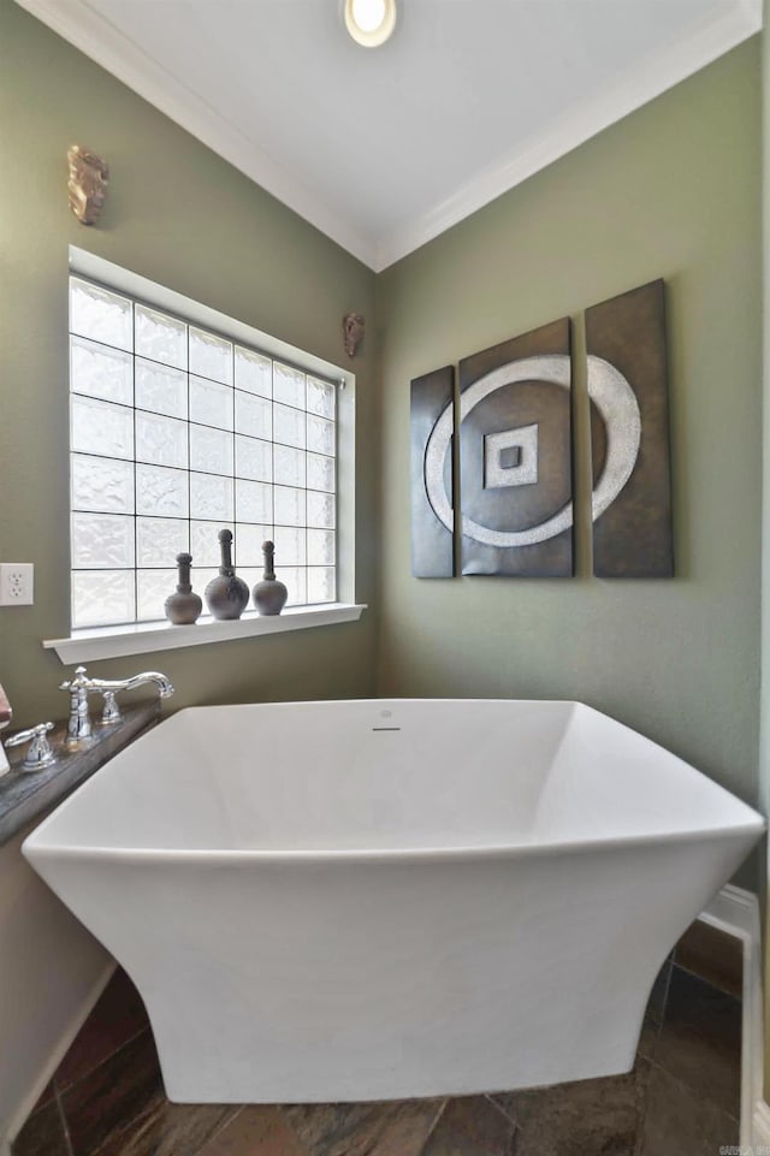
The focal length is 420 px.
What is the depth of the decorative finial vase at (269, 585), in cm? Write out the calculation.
Edges: (269, 540), (269, 616)
Physical span: about 31.6 cm
Apparent span = 616 - 540 = 76 px
Distance from the camera = focal length * physical span / apparent span = 420 * 31.6 / 76 = 174.6 cm
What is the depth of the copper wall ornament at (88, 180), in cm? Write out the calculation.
Edges: (85, 148), (86, 226)
Physical span: about 22.7 cm
Apparent span = sqrt((86 - 85)^2 + (226 - 148)^2) = 78 px
Distance from the camera = focal length * physical span / apparent span = 420 * 22.7 / 78 = 122.2 cm
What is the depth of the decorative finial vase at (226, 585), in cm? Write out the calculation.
Edges: (218, 535), (242, 614)
Physical span: about 31.6 cm
Apparent span = sqrt((242 - 218)^2 + (614 - 535)^2) = 83 px
Distance from the camera = focal length * physical span / apparent span = 420 * 31.6 / 83 = 159.9 cm
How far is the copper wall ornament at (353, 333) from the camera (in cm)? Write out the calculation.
Edges: (353, 312), (353, 359)
Physical span: about 22.7 cm
Apparent span = 359 - 312 = 47 px
Distance from the camera = focal length * physical span / apparent span = 420 * 22.7 / 47 = 202.9 cm
